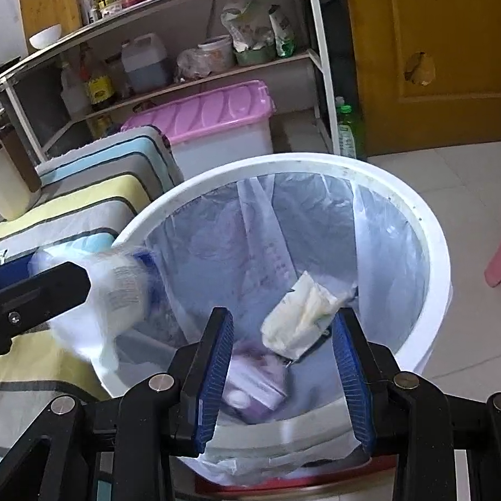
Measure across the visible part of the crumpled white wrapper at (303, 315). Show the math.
Real size ≈ 7.5 cm
Endpoints: (273, 352), (326, 288)
Size in the image = √((326 - 273)² + (352 - 288)²) = 83 px
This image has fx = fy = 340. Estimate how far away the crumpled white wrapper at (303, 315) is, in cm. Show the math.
Distance from the camera = focal length × real size / size in the image = 340 × 7.5 / 83 = 30.7 cm
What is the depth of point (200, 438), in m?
0.067
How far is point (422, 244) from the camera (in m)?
0.199
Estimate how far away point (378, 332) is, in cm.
25.0
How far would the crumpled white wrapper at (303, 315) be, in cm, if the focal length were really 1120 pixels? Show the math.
Distance from the camera = focal length × real size / size in the image = 1120 × 7.5 / 83 = 101.2 cm
